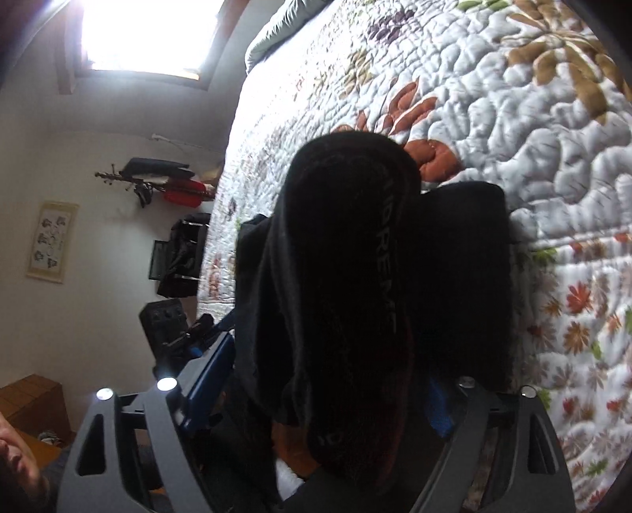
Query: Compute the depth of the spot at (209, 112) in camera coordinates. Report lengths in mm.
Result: Approximately 2077 millimeters.
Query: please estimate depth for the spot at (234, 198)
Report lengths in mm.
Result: Approximately 665 millimeters.
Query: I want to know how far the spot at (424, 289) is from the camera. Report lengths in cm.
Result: Approximately 10.6 centimeters.
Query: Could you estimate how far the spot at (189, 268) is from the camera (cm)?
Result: Approximately 195.6 centimeters.
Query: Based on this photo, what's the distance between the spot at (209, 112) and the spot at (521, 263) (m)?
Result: Approximately 2.923 meters.
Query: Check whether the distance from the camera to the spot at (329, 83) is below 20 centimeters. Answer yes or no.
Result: No.
